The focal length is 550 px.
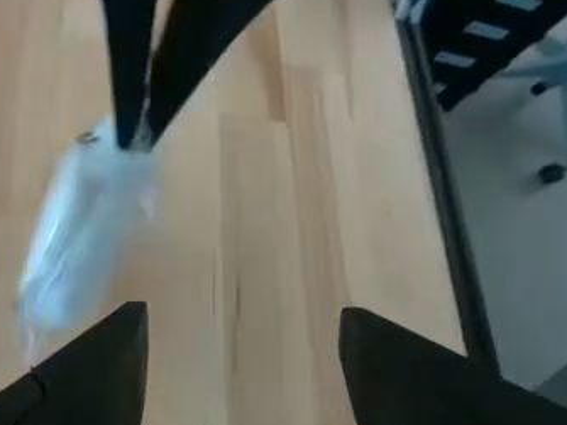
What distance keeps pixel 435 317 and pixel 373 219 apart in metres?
0.064

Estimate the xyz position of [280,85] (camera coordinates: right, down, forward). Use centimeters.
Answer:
(-0.4, -7.7, 34.0)

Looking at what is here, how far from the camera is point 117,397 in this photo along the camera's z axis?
0.255 ft

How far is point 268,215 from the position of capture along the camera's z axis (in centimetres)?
29.5

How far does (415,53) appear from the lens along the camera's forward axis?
409 millimetres

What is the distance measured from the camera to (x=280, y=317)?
272 millimetres

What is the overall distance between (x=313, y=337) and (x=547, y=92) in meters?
1.936

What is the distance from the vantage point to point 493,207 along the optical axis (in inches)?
63.16

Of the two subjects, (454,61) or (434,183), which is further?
(454,61)

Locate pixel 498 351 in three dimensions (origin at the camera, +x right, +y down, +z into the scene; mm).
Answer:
(118, 78, 324)

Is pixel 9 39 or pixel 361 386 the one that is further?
pixel 9 39

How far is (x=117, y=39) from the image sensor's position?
0.426 ft

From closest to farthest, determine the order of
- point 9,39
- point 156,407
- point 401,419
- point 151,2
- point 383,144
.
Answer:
point 401,419 → point 151,2 → point 156,407 → point 9,39 → point 383,144

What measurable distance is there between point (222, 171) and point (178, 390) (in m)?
0.117

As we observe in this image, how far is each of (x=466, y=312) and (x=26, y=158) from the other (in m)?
0.250

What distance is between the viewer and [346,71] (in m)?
0.371

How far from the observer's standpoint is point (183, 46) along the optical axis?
13.8cm

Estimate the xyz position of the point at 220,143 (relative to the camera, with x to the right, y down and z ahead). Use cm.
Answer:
(-3.5, -3.8, 30.1)

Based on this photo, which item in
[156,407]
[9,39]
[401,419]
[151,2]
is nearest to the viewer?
[401,419]

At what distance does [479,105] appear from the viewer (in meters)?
1.778

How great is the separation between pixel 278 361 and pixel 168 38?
168 millimetres

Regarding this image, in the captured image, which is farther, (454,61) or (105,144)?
(454,61)
